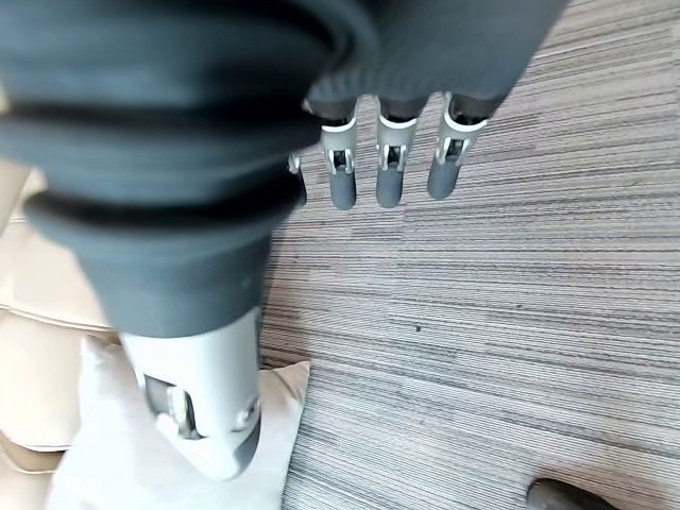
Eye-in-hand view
depth order the point at (452, 103) vs the point at (24, 136) - farther: The point at (452, 103).
distance camera to the point at (221, 473): 0.149 meters.
the point at (673, 457) depth (from camera): 0.419 meters.
